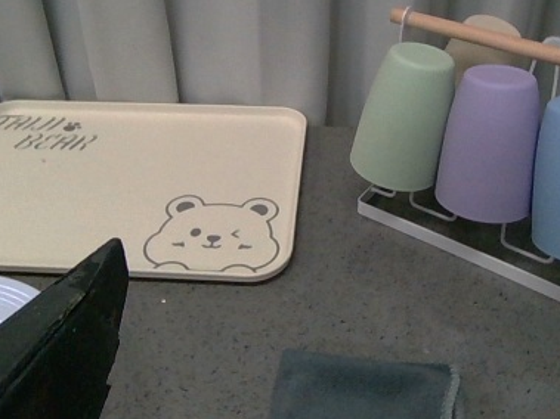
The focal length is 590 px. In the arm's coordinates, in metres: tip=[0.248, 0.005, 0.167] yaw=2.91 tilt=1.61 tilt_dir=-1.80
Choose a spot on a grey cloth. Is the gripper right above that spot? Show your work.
Grey cloth: pixel (359, 410)
Where the gripper would land: below the image
Error right in the image ≈ 0.018 m
Error up in the image ≈ 0.163 m
Image right, in the arm's axes = (cos(yaw), sin(yaw)) = (cos(2.91), sin(2.91)) = (-0.973, 0.230)
Image up, in the arm's axes = (-sin(yaw), cos(yaw)) = (-0.230, -0.973)
Move = error right × image right + error up × image up = 0.018 × (-0.973, 0.230) + 0.163 × (-0.230, -0.973) = (-0.055, -0.154) m
Goal = tip + move = (0.248, 0.005) + (-0.055, -0.154) = (0.193, -0.149) m
Length of the move = √((-0.055)² + (-0.154)²) = 0.164 m
Lined up (within 0.02 m)? 0.164 ≥ 0.02, so no
